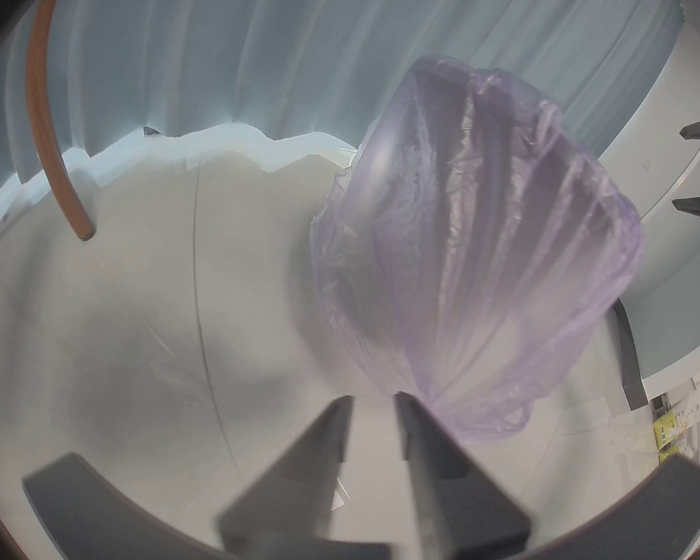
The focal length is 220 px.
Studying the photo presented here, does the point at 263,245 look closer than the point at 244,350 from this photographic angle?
No

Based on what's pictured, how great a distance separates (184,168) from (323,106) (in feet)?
1.095

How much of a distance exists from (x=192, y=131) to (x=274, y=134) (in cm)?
16.1

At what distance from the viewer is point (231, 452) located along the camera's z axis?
0.468 feet

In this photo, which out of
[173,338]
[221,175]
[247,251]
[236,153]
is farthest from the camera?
[236,153]

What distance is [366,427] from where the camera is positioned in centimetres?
19.1

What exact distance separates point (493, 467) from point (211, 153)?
697mm

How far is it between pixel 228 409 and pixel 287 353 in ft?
0.253

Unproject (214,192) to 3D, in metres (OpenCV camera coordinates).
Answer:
(-0.215, -0.138, 0.306)

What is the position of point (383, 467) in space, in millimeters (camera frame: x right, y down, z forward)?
(29, 183, 170)

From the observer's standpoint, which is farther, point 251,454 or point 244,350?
point 244,350

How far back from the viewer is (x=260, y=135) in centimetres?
43.2

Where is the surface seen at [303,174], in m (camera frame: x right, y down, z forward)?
(-0.094, -0.211, 0.414)

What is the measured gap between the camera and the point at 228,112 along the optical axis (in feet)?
1.208

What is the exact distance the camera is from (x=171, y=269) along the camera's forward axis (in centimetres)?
21.5

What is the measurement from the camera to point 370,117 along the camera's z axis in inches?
17.48

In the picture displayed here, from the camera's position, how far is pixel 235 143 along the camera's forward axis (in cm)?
40.8

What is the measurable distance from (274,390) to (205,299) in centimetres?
12.0

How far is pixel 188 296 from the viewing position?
0.207m

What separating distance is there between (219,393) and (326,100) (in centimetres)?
58.6

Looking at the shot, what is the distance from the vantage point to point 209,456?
13.4 centimetres

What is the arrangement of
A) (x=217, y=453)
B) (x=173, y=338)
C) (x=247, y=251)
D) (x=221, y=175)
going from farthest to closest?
(x=221, y=175)
(x=247, y=251)
(x=173, y=338)
(x=217, y=453)

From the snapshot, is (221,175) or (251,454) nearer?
(251,454)
